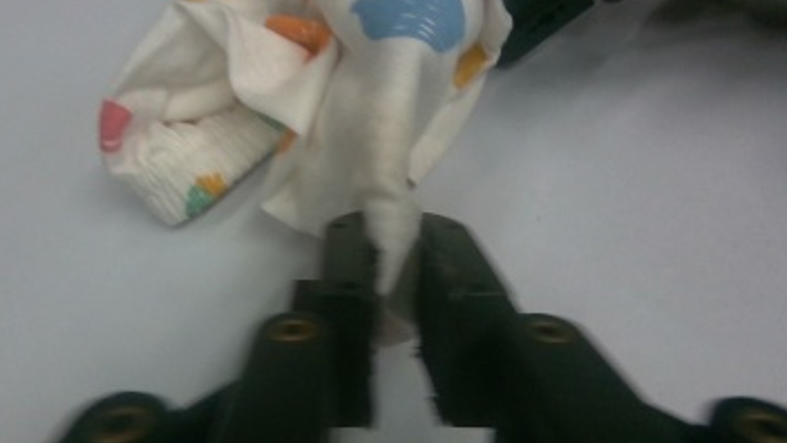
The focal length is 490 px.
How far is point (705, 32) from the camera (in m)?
0.189
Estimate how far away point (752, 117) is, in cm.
16.6
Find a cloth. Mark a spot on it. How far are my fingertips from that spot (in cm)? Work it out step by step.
Where the fingertips would meet: at (390, 267), depth ≈ 11.2 cm
Cloth: at (316, 68), depth ≈ 11.7 cm
Ahead = object depth - fingertip depth = 11.7 - 11.2 = 0.5 cm
Right of the fingertips ≈ -1.7 cm
Down from the fingertips ≈ -4.8 cm
Straight-line distance = sqrt(ahead^2 + right^2 + down^2) = sqrt(0.5^2 + (-1.7)^2 + (-4.8)^2) = 5.1 cm
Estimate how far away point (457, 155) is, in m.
0.161
